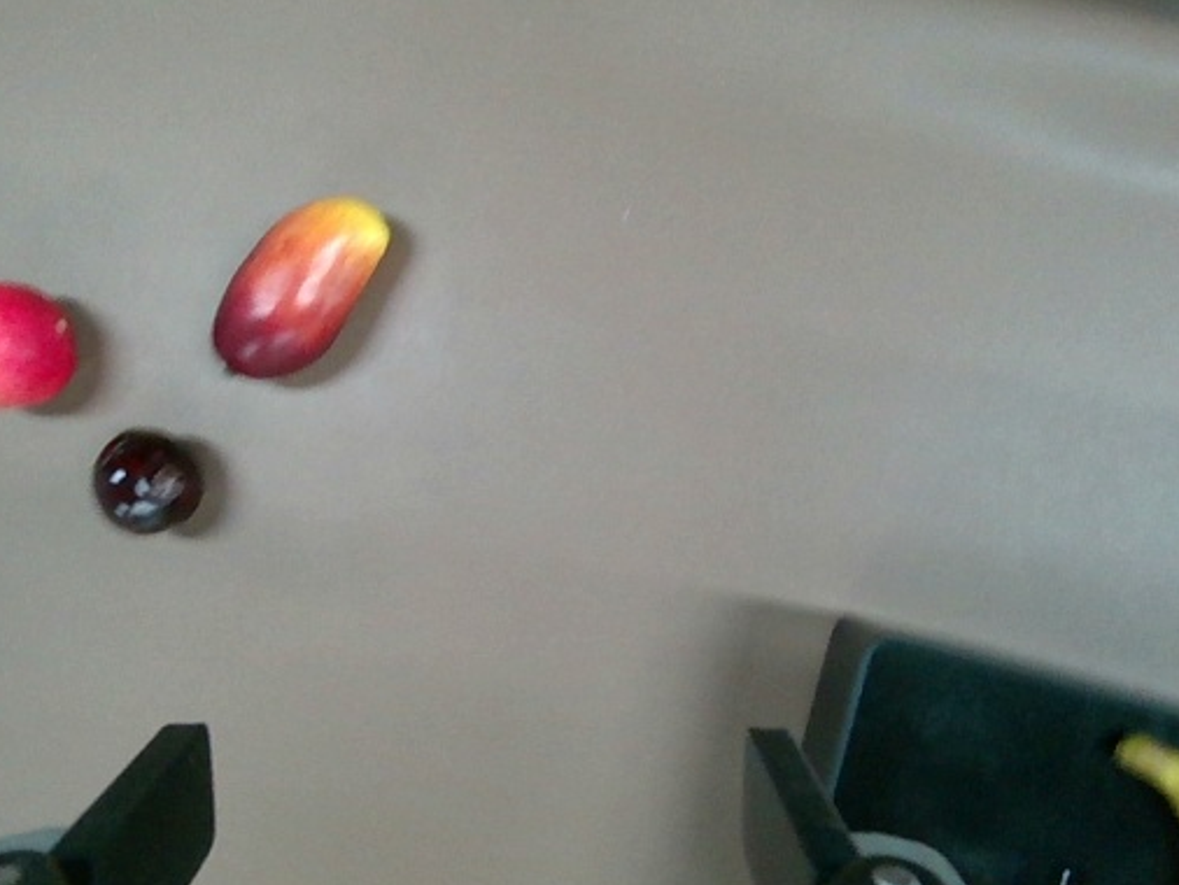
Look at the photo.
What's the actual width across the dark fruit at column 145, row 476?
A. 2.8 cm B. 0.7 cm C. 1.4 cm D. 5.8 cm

D.

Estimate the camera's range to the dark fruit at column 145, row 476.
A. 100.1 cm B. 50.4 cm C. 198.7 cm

B.

